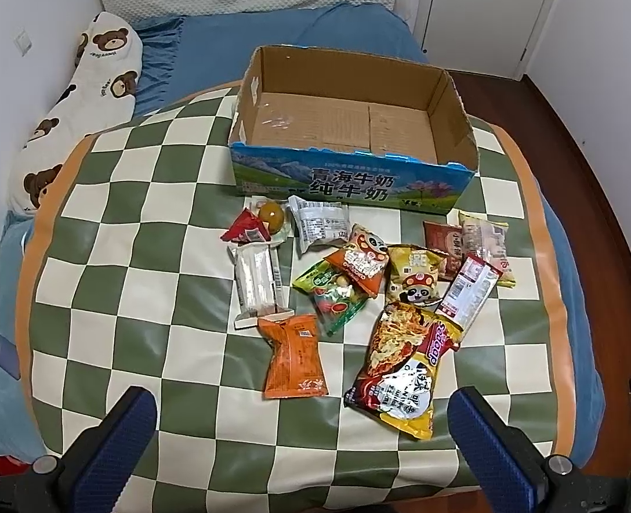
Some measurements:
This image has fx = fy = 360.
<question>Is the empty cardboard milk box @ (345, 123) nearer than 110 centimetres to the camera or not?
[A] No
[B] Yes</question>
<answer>[B]</answer>
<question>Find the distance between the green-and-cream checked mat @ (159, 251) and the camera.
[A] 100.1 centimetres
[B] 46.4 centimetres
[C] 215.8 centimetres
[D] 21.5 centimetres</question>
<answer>[B]</answer>
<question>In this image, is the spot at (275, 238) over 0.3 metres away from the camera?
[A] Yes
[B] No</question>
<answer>[A]</answer>
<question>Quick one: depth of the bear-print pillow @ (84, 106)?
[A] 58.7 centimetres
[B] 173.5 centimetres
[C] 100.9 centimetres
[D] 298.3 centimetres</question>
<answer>[C]</answer>
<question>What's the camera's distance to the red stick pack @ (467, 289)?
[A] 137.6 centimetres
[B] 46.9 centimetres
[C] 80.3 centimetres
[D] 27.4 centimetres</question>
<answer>[B]</answer>
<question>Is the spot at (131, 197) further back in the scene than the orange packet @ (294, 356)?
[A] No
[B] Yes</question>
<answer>[B]</answer>
